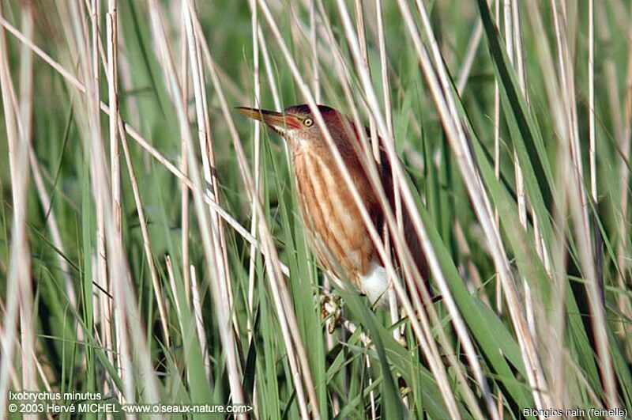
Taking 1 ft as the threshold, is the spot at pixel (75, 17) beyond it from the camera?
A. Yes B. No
A
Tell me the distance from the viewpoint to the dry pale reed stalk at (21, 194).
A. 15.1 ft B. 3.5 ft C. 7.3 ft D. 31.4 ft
B
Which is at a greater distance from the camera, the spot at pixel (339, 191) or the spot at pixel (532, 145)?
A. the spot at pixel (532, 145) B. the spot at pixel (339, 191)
B
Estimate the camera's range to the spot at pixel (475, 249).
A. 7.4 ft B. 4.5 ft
B
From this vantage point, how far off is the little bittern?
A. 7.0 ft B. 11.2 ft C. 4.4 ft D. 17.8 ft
C
